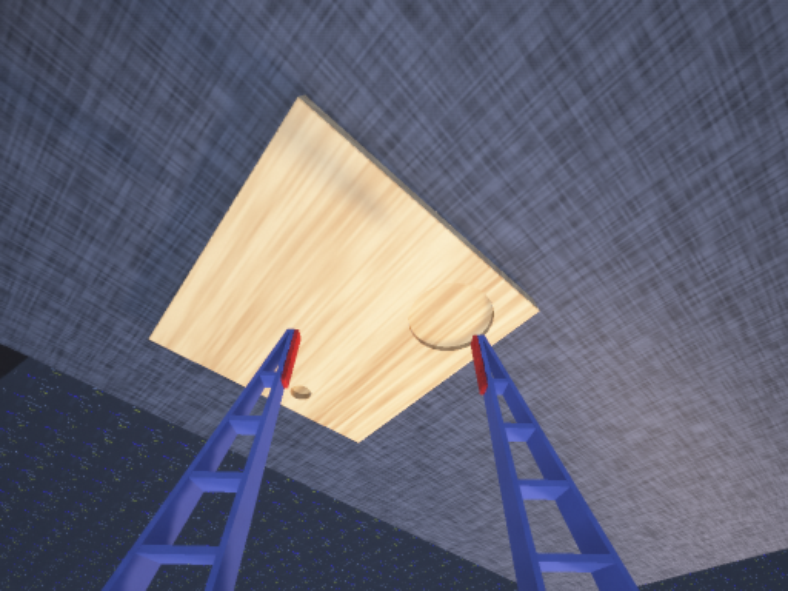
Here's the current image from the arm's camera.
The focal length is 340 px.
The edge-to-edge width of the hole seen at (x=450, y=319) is 4.1 cm.
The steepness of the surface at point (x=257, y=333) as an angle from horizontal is 0°.
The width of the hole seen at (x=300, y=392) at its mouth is 1.2 cm.
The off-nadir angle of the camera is 34°.
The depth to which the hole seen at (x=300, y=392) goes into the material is 0.4 cm.
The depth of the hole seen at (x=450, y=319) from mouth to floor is 0.3 cm.
